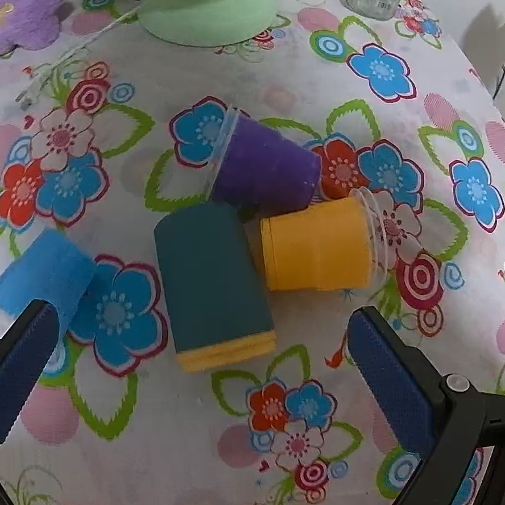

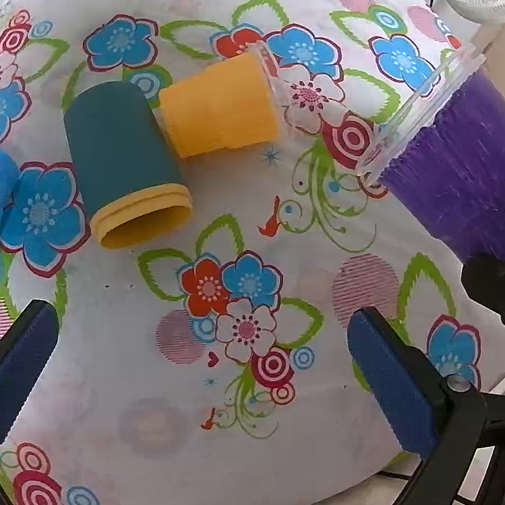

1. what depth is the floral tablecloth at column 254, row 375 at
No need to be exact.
about 215 mm
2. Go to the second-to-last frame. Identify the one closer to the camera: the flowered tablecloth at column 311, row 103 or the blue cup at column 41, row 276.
the blue cup
